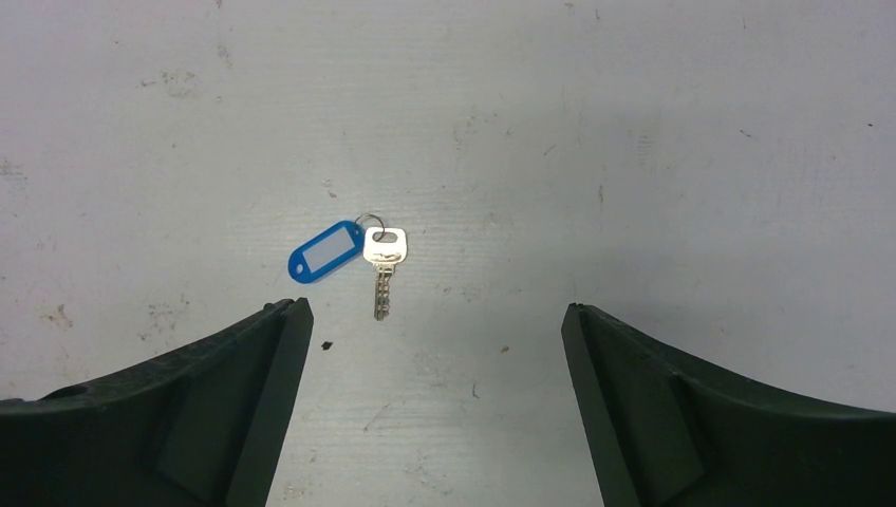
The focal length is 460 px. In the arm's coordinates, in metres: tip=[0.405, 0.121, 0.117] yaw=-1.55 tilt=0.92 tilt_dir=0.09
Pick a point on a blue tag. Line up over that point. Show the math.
Blue tag: pixel (337, 243)
Going straight down, the gripper lands at: (457, 293)
Error right in the picture: about -0.068 m
Error up in the picture: about 0.029 m
Picture right, in the arm's axes = (cos(yaw), sin(yaw)) = (cos(-1.55), sin(-1.55)) = (0.021, -1.000)
Picture up, in the arm's axes = (-sin(yaw), cos(yaw)) = (1.000, 0.021)
Move = error right * picture right + error up * picture up = -0.068 * (0.021, -1.000) + 0.029 * (1.000, 0.021) = (0.028, 0.069) m
Goal = tip + move = (0.405, 0.121) + (0.028, 0.069) = (0.433, 0.190) m
Length of the move = sqrt(0.028^2 + 0.069^2) = 0.074 m
Lined up before the move (within 0.02 m)? 0.074 >= 0.02, so no
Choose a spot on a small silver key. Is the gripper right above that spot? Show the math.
Small silver key: pixel (384, 252)
Going straight down, the gripper lands at: (457, 293)
Error right in the picture: about -0.042 m
Error up in the picture: about 0.024 m
Picture right, in the arm's axes = (cos(yaw), sin(yaw)) = (cos(-1.55), sin(-1.55)) = (0.021, -1.000)
Picture up, in the arm's axes = (-sin(yaw), cos(yaw)) = (1.000, 0.021)
Move = error right * picture right + error up * picture up = -0.042 * (0.021, -1.000) + 0.024 * (1.000, 0.021) = (0.023, 0.043) m
Goal = tip + move = (0.405, 0.121) + (0.023, 0.043) = (0.428, 0.164) m
Length of the move = sqrt(0.023^2 + 0.043^2) = 0.049 m
Lined up (within 0.02 m)? 0.049 >= 0.02, so no
